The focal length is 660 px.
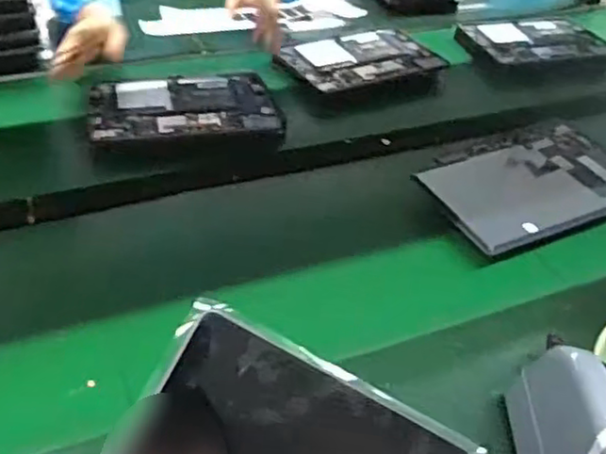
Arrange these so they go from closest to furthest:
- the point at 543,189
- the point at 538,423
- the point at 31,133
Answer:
the point at 538,423
the point at 543,189
the point at 31,133

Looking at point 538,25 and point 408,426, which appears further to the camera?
point 538,25

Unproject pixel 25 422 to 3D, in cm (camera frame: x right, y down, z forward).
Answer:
(-24.7, 17.5, 58.4)

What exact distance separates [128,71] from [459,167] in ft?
1.679

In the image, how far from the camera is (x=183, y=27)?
1.167 meters

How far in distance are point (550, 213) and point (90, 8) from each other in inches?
29.22

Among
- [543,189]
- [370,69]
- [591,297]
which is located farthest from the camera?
[370,69]

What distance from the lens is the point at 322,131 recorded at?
3.113ft

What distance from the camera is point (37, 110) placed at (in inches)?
38.24

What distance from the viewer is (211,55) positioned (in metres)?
1.116

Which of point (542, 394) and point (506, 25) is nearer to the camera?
point (542, 394)

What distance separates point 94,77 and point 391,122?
0.448m

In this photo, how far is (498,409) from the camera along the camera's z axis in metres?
0.616

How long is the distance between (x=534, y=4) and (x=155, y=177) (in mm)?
1207

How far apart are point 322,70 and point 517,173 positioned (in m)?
0.348

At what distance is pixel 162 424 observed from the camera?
0.634 meters

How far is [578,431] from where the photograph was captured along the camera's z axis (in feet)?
1.616

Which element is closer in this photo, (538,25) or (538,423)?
(538,423)

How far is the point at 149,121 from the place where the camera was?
34.83 inches

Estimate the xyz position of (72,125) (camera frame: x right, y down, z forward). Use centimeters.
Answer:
(-33.8, -14.8, 96.0)

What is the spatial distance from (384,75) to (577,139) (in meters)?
0.309

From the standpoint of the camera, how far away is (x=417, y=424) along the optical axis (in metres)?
0.355

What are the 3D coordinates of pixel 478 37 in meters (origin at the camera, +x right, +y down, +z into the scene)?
(0.327, -0.354, 1.239)
